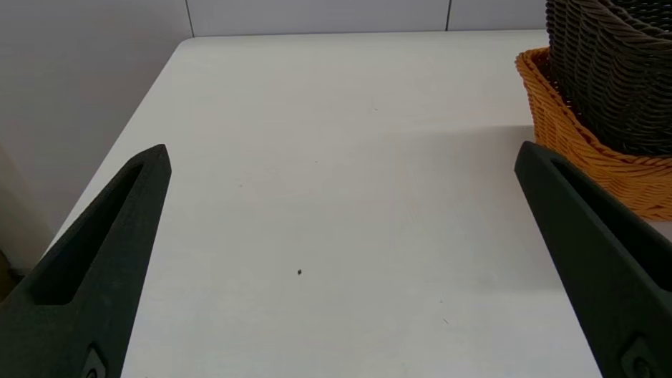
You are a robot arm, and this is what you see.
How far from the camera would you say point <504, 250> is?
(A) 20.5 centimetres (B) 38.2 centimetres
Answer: (B) 38.2 centimetres
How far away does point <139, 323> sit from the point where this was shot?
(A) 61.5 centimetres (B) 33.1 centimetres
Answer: (B) 33.1 centimetres
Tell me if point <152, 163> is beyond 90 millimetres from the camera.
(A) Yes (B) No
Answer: (A) Yes
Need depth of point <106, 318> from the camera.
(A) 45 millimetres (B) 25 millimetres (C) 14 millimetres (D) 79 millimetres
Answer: (D) 79 millimetres
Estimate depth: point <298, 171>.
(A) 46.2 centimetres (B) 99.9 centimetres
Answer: (A) 46.2 centimetres
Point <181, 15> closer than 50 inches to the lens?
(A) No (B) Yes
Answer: (B) Yes
